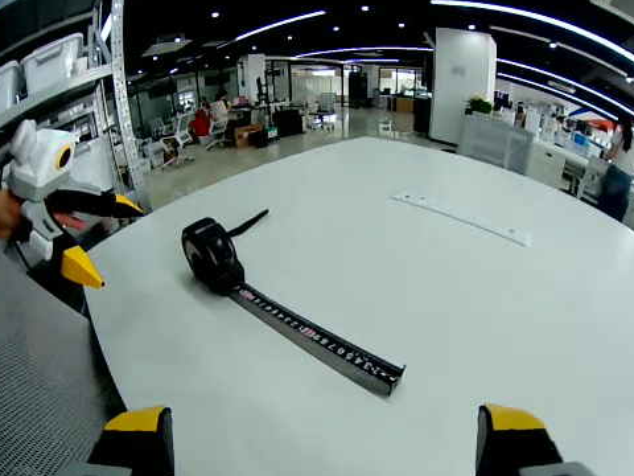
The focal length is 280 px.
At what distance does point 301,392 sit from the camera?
21.8 centimetres

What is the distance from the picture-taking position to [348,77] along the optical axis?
19.204 feet

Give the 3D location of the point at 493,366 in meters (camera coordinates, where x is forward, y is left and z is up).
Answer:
(0.218, -0.178, -0.123)

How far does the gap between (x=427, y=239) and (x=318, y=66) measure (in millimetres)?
6732

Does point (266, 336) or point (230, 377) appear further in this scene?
point (266, 336)

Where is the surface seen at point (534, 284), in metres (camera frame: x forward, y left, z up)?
(0.318, -0.320, -0.056)

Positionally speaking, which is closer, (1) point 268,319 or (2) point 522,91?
(1) point 268,319

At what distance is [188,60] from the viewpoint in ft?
15.947

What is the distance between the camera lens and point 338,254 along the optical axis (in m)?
0.400

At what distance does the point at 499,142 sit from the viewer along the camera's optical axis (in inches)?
50.65

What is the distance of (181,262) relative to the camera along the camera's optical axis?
1.337ft

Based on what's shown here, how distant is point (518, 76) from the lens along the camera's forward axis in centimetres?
425.8

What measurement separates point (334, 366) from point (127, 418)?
19.4cm

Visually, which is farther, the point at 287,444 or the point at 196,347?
the point at 196,347

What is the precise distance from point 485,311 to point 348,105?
21.887ft

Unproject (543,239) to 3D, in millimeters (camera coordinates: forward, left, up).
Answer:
(427, -452, 15)

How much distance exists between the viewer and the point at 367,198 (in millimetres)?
571

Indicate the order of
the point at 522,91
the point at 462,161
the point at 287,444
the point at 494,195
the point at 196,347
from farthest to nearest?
the point at 522,91
the point at 462,161
the point at 494,195
the point at 196,347
the point at 287,444

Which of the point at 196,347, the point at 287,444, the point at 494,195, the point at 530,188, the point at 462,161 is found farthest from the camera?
the point at 462,161

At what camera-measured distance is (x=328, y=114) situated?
18.481 feet

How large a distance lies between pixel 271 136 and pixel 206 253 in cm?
479.7

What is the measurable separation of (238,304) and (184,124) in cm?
500.6

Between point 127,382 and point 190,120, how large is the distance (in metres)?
5.116
